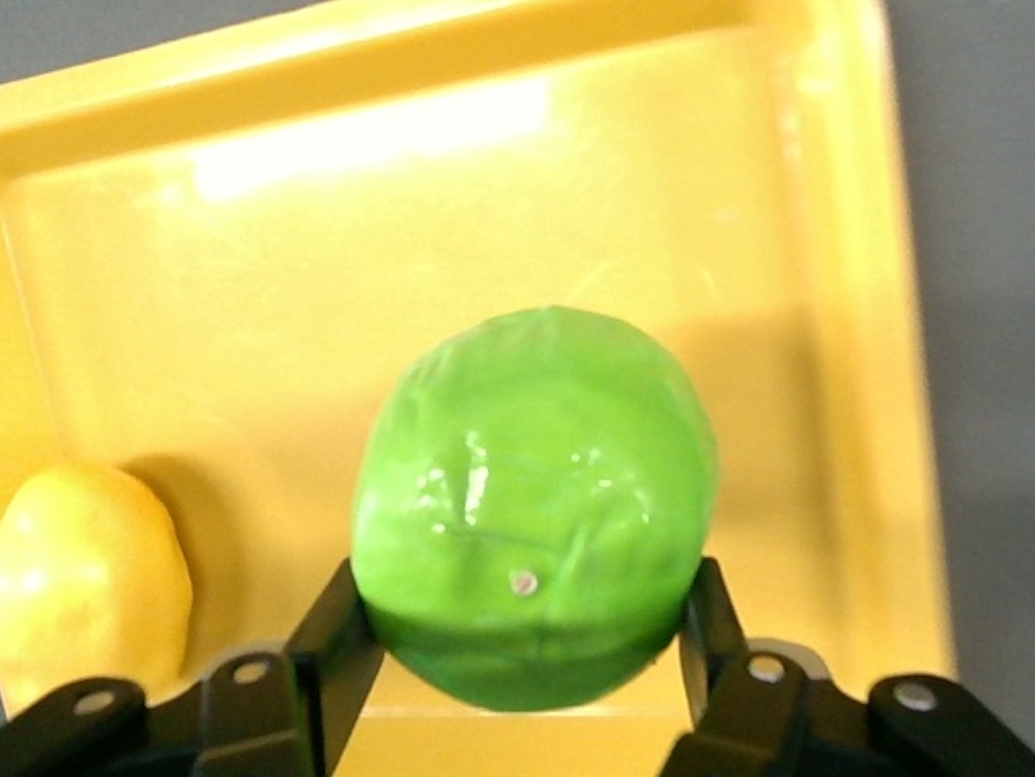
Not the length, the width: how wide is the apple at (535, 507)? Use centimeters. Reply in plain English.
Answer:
About 6.0 cm, judging by the image.
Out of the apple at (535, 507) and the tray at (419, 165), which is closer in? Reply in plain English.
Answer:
Closer: the apple
